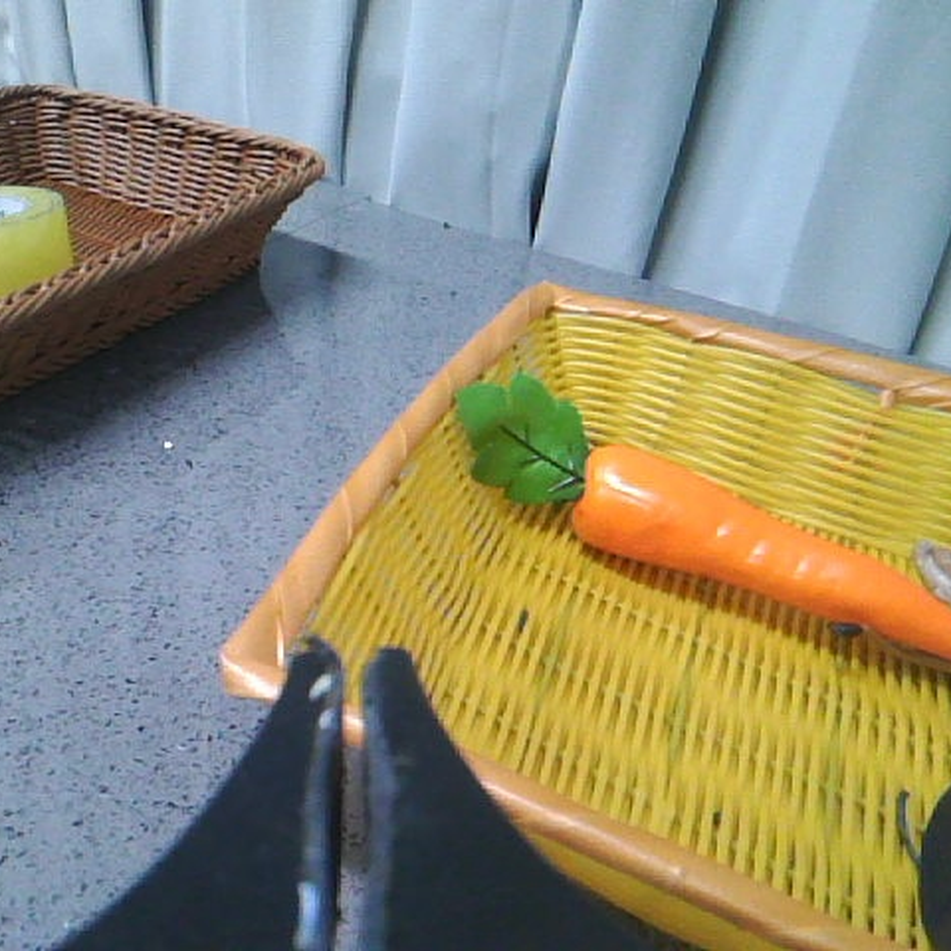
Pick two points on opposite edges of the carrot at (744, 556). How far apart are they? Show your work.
True size ≈ 17.8 cm
Edges: (461, 408), (931, 655)
Size in pixels = √((931 - 461)² + (655 - 408)²) = 531 px
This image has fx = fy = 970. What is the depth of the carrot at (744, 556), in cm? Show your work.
Distance = focal length × true size / size in pixels = 970 × 17.8 / 531 = 32.5 cm
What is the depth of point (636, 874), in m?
0.200
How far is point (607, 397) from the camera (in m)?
0.439
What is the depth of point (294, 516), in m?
0.392
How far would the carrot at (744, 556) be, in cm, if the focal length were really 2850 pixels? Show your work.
Distance = focal length × true size / size in pixels = 2850 × 17.8 / 531 = 95.5 cm
